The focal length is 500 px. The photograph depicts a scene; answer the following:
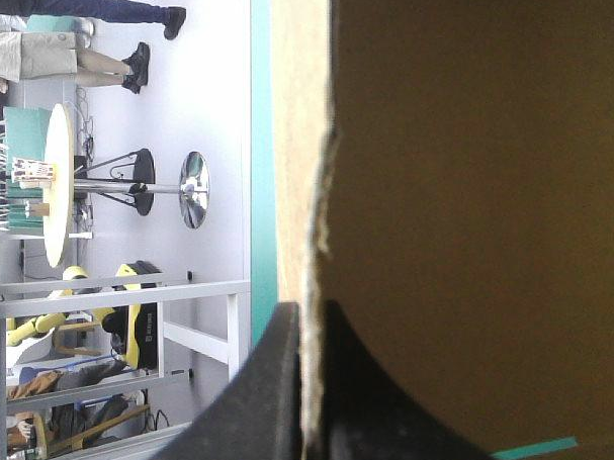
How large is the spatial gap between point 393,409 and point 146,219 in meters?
3.438

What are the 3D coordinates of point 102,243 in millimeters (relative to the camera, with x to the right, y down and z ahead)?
(-1723, 109, 4239)

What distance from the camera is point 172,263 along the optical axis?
295.4 centimetres

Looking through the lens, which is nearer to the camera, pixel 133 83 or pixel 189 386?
pixel 189 386

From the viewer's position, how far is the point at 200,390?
254.0cm

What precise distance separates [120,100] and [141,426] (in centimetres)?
234.2

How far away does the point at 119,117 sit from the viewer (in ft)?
12.613

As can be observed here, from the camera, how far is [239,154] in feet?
7.456

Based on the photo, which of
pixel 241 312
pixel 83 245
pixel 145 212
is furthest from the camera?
pixel 83 245

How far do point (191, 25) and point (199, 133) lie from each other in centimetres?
63.6

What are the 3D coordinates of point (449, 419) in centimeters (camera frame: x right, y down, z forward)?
(4.9, 6.5, 17.8)

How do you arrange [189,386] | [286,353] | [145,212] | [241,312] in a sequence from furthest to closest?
[145,212]
[189,386]
[241,312]
[286,353]

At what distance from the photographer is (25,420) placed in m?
2.577

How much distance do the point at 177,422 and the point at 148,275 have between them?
0.815 meters

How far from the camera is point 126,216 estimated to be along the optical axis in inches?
145.71

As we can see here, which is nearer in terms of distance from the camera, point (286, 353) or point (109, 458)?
point (286, 353)

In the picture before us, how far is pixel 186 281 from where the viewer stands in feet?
9.087

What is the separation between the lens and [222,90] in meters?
2.427

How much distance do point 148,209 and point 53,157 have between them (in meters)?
1.093

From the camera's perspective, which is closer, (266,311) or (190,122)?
(266,311)

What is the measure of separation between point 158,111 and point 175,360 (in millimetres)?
1539

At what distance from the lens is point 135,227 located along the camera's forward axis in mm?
3539

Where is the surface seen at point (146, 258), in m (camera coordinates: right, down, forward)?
(-1.066, 0.187, 3.329)
